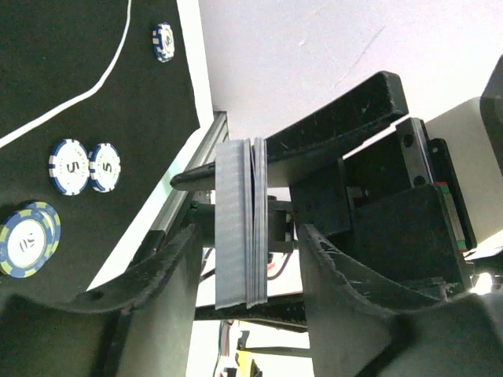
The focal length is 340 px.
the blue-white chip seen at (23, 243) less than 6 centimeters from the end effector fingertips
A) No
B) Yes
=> A)
